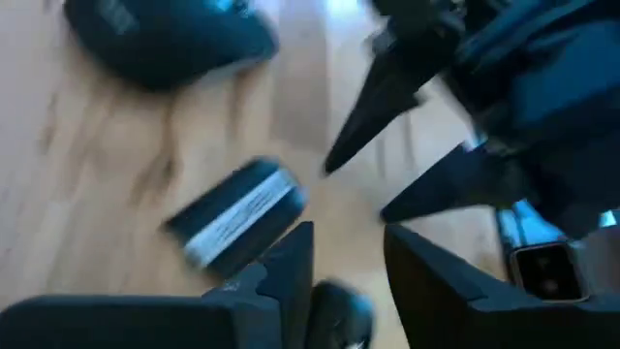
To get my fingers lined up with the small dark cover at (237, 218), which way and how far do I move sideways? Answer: 0.045 m left
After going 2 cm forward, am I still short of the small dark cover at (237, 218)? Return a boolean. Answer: true
